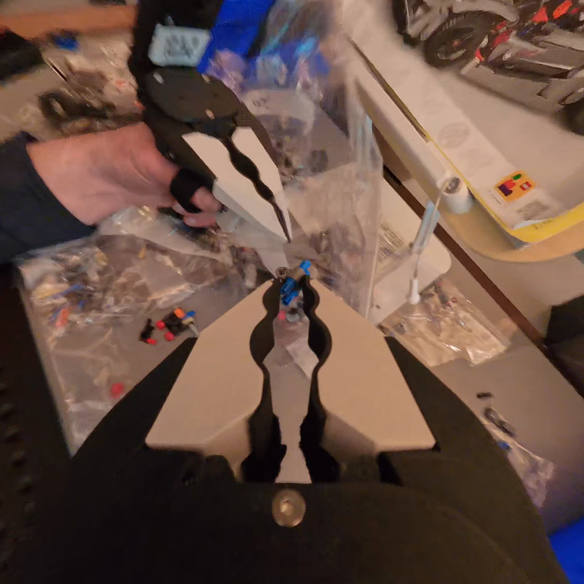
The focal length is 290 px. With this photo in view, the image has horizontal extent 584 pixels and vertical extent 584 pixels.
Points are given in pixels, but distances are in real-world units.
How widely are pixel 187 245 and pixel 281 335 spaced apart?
160mm

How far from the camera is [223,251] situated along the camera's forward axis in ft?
1.17

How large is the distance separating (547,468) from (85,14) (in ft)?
3.07

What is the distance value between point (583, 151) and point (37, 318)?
1.536 feet

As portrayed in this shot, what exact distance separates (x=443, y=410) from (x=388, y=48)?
0.950 feet

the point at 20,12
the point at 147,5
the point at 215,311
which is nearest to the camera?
the point at 147,5

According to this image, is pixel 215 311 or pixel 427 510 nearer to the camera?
pixel 427 510

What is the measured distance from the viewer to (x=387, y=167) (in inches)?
18.88

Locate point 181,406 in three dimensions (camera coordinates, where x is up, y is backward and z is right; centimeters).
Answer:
(-2.8, -6.9, -2.7)

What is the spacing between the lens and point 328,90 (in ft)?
1.26

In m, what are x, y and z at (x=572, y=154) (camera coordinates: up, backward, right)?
(0.082, -0.178, 0.169)

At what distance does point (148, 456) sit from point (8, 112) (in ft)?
1.98

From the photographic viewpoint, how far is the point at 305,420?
0.28m

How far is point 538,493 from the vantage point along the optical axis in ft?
0.92

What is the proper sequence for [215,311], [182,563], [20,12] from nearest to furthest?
[182,563]
[215,311]
[20,12]

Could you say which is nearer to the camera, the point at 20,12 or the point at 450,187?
the point at 450,187

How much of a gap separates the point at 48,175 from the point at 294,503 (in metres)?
0.32

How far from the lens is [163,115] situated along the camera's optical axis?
21.3 cm

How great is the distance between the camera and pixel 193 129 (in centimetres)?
22.3

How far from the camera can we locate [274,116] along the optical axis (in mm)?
431

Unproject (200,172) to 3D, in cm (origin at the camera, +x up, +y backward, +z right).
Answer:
(8.3, -20.6, -6.5)

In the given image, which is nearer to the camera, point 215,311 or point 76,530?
point 76,530

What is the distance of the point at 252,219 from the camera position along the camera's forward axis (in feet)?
0.71
